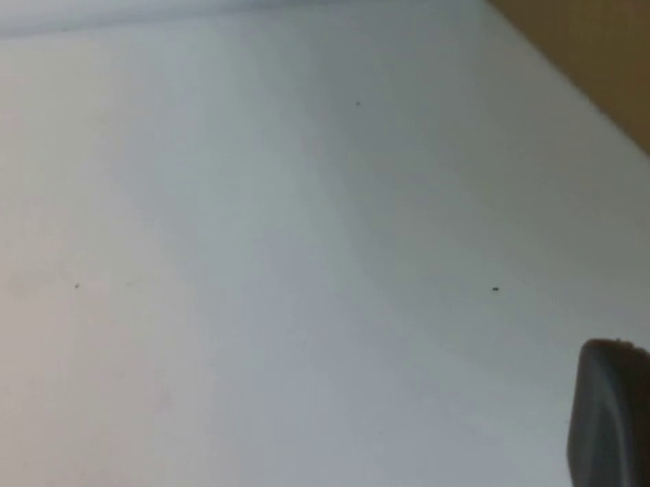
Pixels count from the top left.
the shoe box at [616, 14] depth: 44 cm
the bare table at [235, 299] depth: 38 cm
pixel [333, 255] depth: 40 cm
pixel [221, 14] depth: 67 cm
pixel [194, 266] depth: 40 cm
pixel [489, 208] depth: 42 cm
